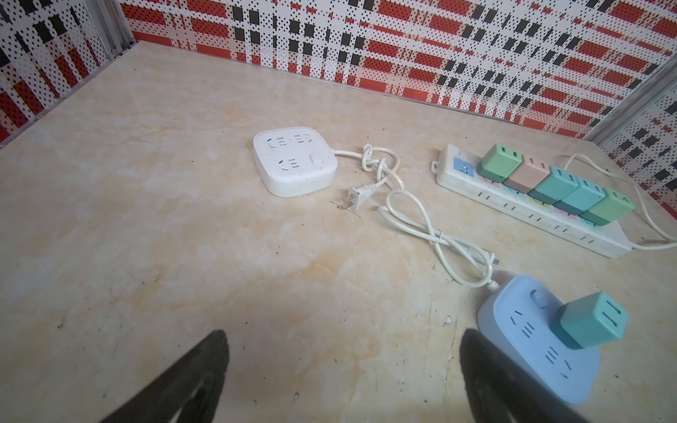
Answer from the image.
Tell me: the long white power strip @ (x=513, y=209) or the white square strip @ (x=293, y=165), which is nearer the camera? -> The white square strip.
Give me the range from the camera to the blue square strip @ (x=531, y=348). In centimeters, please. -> ~22.6 centimetres.
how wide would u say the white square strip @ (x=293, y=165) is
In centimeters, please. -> ~10.4 centimetres.
